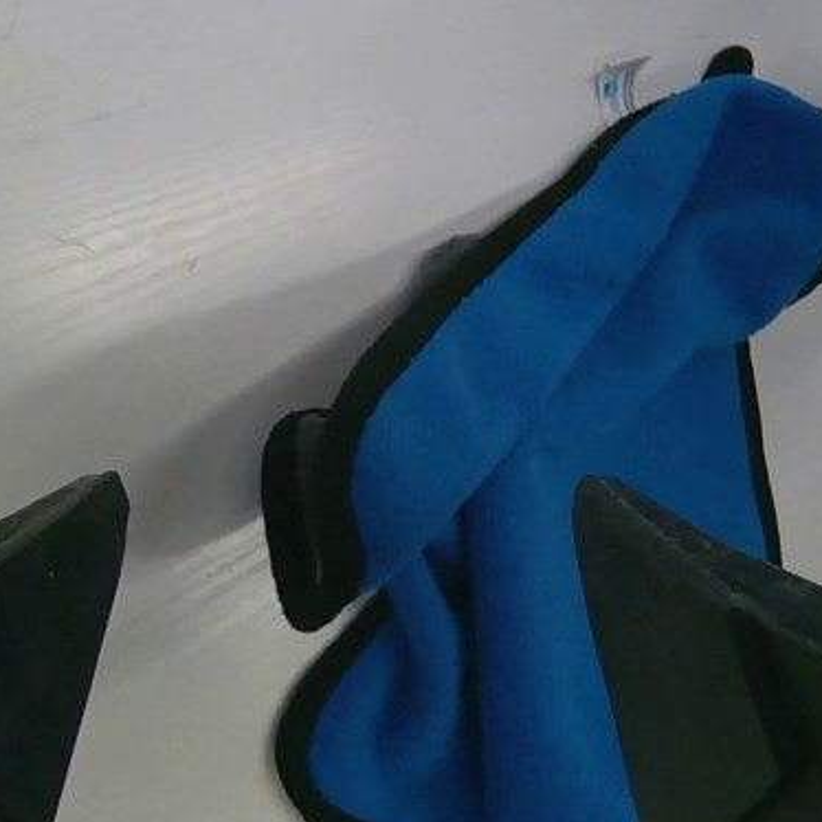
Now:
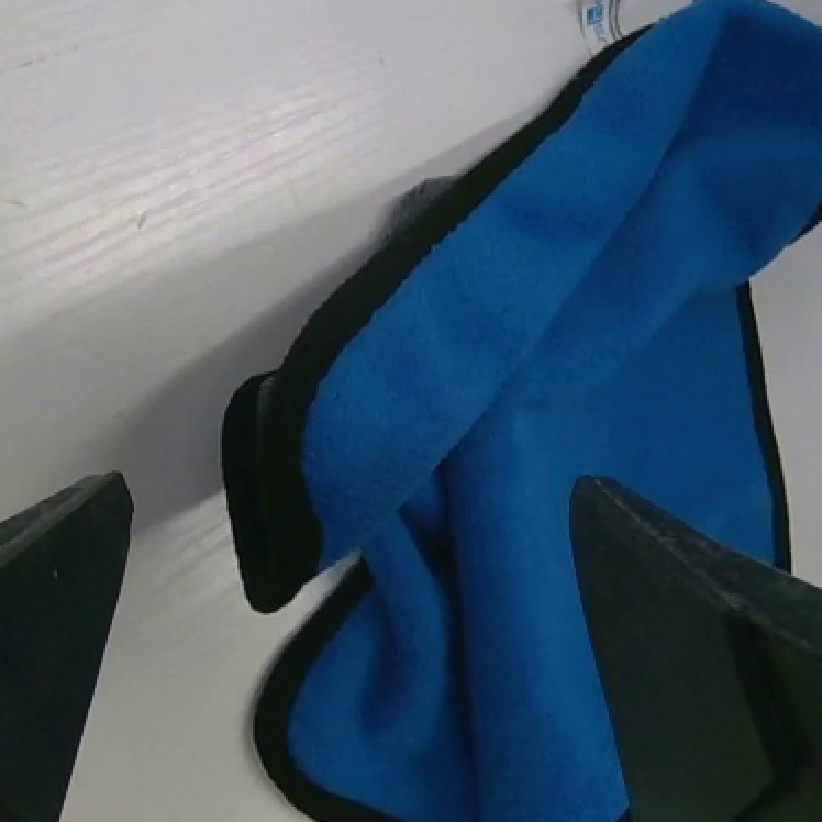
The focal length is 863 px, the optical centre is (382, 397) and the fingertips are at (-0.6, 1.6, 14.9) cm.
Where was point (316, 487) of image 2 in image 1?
[363, 515]
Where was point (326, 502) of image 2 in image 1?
[370, 529]
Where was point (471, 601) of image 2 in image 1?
[486, 633]
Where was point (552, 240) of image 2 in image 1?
[570, 296]
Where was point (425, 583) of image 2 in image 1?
[443, 616]
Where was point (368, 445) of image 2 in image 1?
[406, 478]
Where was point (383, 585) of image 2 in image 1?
[405, 616]
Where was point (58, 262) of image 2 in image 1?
[114, 300]
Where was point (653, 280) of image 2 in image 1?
[660, 336]
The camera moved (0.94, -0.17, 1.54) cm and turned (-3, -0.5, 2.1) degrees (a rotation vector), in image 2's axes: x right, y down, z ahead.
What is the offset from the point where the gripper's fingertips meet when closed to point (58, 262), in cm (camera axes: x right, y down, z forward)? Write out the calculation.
In image 1: (114, 300)
Lens distortion: small
Without the rotation = (114, 300) rotated by (3, 0.5, -2.1) degrees = (116, 264)
Shift in x = 116 - 58 = 58 px
Pixels from centre = 116 - 382 = -266 px
Depth = (focal length × move right - pixels from centre × move ahead) / shift = (863 × 0.94 - (-266) × 1.54) / 58 = (811.22 - (-409.64)) / 58 = 1220.86 / 58 = 21.0 cm
Right of the camera = (x - centre x) × depth / focal length = (58 - 382) × 21.0 / 863 = -7.9 cm
Down from the camera = (y - centre y) × depth / focal length = (262 - 397) × 21.0 / 863 = -3.3 cm
Offset = (right, down, depth) - fingertips = (-7.9, -3.3, 21.0) - (-0.6, 1.6, 14.9) = (-7.3, -4.9, 6.1) cm
Is that point where the fingertips would close? no
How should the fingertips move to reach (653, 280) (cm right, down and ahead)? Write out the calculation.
In image 1: (660, 336)
Lens distortion: small, but there's too little parallax to triangulate reliably
Estimated depth ≈ 27.8 cm
Right of the camera = (x - centre x) × depth / focal length = (653 - 382) × 27.8 / 863 = 8.7 cm
Down from the camera = (y - centre y) × depth / focal length = (280 - 397) × 27.8 / 863 = -3.8 cm
Offset = (right, down, depth) - fingertips = (8.7, -3.8, 27.8) - (-0.6, 1.6, 14.9) = (9.3, -5.4, 12.9) cm
Is that point where the fingertips would close? no
